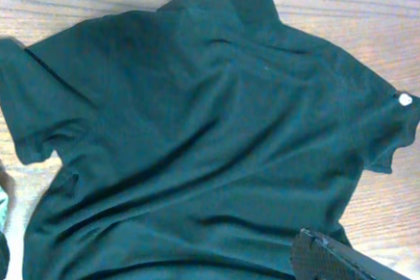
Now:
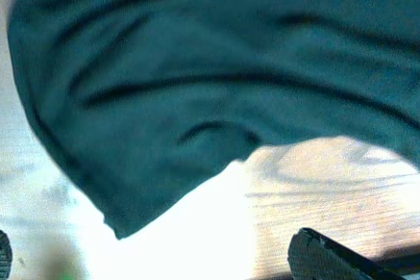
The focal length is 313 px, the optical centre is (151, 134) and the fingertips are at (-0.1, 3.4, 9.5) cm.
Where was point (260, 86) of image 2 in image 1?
[199, 267]
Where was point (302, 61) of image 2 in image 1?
[225, 248]
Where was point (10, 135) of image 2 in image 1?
out of view
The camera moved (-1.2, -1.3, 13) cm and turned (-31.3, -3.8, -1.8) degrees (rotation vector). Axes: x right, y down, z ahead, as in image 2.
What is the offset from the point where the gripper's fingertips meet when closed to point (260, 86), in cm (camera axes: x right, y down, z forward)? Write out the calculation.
Match in image 1: (199, 267)
Lens distortion: small
With the camera's turn undone = (199, 267) rotated by (31.3, 3.8, 1.8) degrees = (215, 91)
Shift in x = 215 − 260 = -45 px
Pixels from centre = 215 − 151 = 64 px
Depth = (focal length × move right − pixels from centre × move ahead) / shift = (313 × (-1.2) − 64 × 13) / (-45) = (-375.6 − 832) / (-45) = -1207.6 / (-45) = 26.8 cm
Right of the camera ≈ 9.5 cm
Down from the camera ≈ -4.2 cm
Offset = (right, down, depth) − fingertips = (9.5, -4.2, 26.8) − (-0.1, 3.4, 9.5) = (9.6, -7.6, 17.3) cm
Between the fingers? no
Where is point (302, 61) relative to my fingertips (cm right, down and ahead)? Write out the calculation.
Match in image 1: (225, 248)
Lens distortion: small
With the camera's turn undone = (225, 248) rotated by (31.3, 3.8, 1.8) degrees = (243, 74)
Shift in x = 243 − 302 = -59 px
Pixels from centre = 243 − 151 = 92 px
Depth = (focal length × move right − pixels from centre × move ahead) / shift = (313 × (-1.2) − 92 × 13) / (-59) = (-375.6 − 1196) / (-59) = -1571.6 / (-59) = 26.6 cm
Right of the camera ≈ 12.9 cm
Down from the camera ≈ -6.4 cm
Offset = (right, down, depth) − fingertips = (12.9, -6.4, 26.6) − (-0.1, 3.4, 9.5) = (13.0, -9.8, 17.1) cm
Between the fingers? no
